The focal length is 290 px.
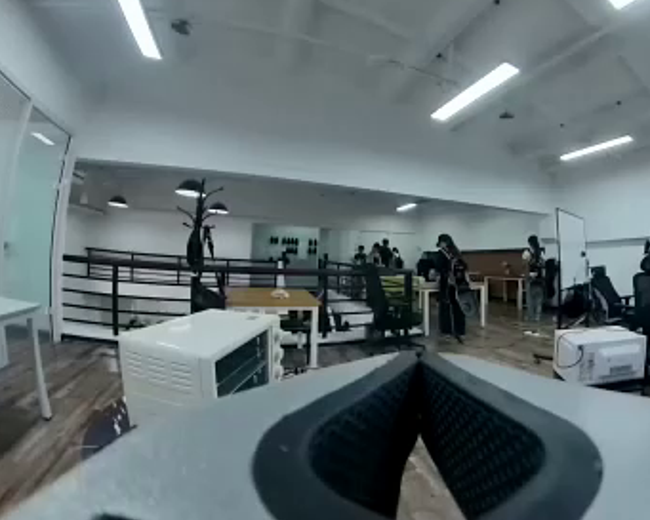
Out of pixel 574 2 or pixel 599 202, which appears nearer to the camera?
pixel 574 2

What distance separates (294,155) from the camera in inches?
147.97

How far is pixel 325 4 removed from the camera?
7.982 ft

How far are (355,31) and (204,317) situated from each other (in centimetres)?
345.1

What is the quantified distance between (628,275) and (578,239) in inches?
79.10

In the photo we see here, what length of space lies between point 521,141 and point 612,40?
2.835m

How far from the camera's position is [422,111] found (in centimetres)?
405.3

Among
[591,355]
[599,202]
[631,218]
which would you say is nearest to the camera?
[591,355]

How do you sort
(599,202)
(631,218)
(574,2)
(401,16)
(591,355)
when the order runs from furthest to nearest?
1. (599,202)
2. (631,218)
3. (401,16)
4. (574,2)
5. (591,355)

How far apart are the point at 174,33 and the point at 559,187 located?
7034mm

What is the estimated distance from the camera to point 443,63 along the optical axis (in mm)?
2900

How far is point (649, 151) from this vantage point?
2.616 m

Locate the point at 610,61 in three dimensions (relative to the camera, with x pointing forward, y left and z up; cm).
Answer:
(173.3, -319.1, 228.6)

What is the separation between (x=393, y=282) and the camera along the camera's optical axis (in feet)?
14.941

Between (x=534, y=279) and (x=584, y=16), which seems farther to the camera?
(x=534, y=279)

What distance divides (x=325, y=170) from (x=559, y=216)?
3.049 metres

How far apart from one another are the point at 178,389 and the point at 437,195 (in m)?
4.288

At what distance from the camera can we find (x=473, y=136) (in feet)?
14.006

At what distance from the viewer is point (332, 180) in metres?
3.862

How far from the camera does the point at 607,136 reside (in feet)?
9.554

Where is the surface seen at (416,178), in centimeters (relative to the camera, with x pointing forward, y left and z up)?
(409.1, -135.7, 124.6)

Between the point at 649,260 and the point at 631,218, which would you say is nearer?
the point at 649,260

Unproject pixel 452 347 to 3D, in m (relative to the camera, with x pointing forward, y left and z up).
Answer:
(3.431, -1.573, -1.184)
